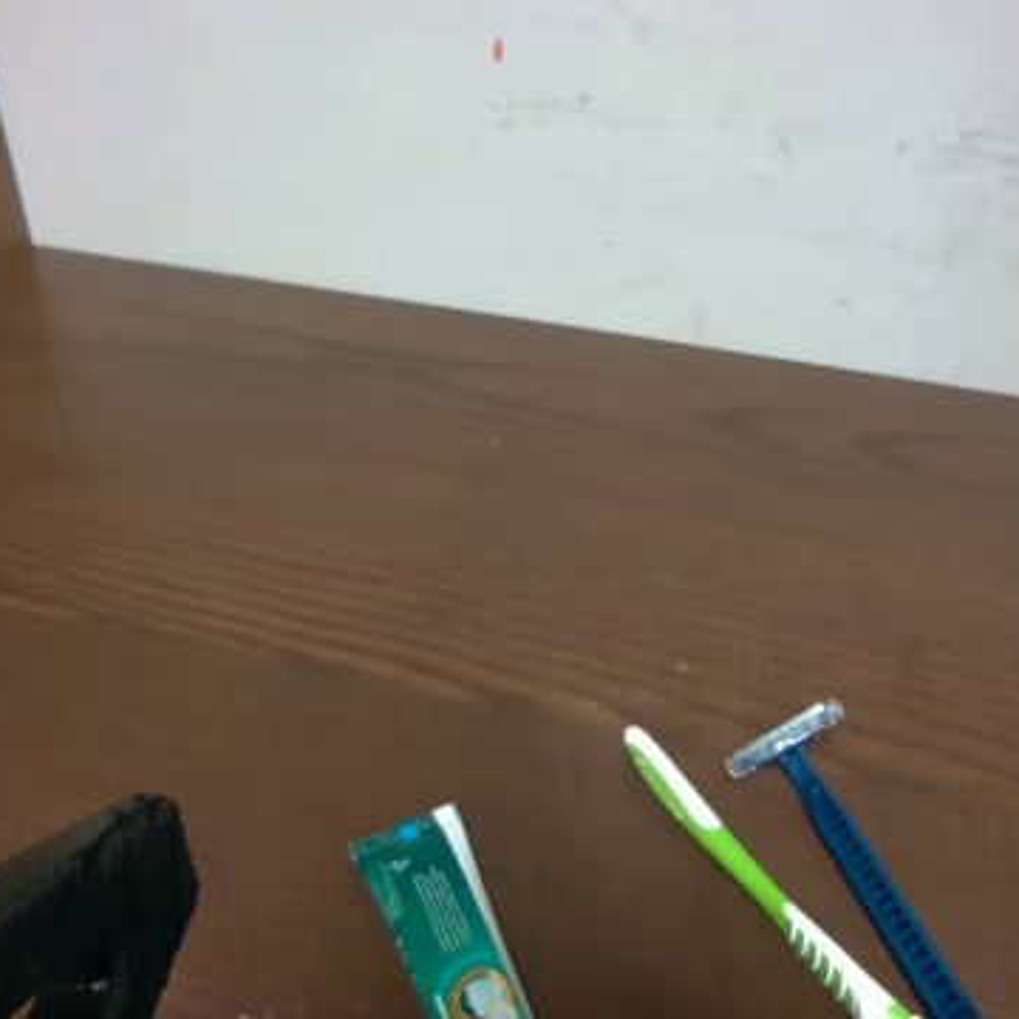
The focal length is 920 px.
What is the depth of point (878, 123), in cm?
52.1
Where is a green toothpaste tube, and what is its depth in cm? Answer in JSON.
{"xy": [417, 864], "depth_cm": 26.4}
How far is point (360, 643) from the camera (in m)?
0.35
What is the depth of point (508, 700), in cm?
33.5
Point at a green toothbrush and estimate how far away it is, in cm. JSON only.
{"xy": [844, 977], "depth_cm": 24.5}
